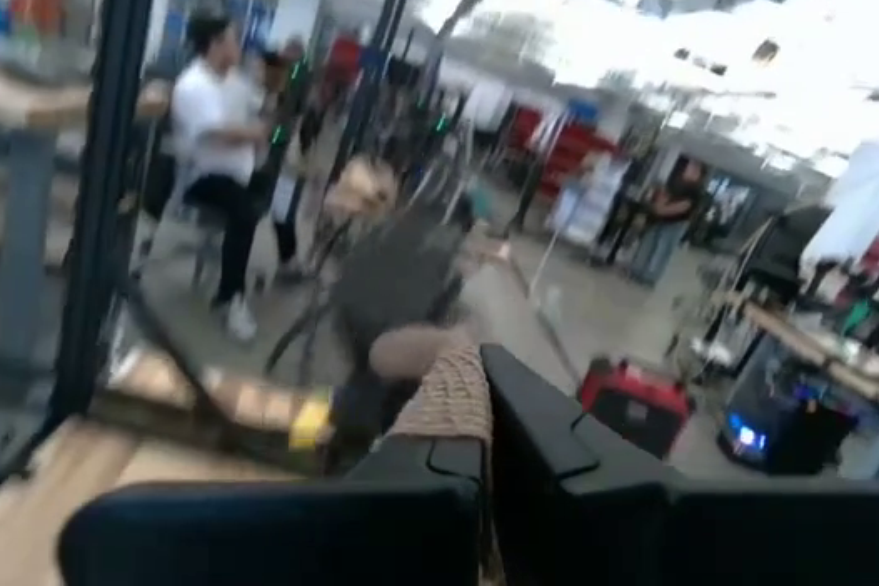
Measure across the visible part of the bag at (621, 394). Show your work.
Real size: about 50.4 cm
Edge pixels: (586, 377), (683, 426)
Size in the image = sqrt((683 - 586)^2 + (426 - 377)^2) = 109 px
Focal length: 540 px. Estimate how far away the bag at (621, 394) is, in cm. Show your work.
Depth = focal length * real size / size in the image = 540 * 50.4 / 109 = 249.7 cm
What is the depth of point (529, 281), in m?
4.485
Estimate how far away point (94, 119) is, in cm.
55.7
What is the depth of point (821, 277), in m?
3.236
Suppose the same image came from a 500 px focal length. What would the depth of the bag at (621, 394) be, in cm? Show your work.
Depth = focal length * real size / size in the image = 500 * 50.4 / 109 = 231.2 cm
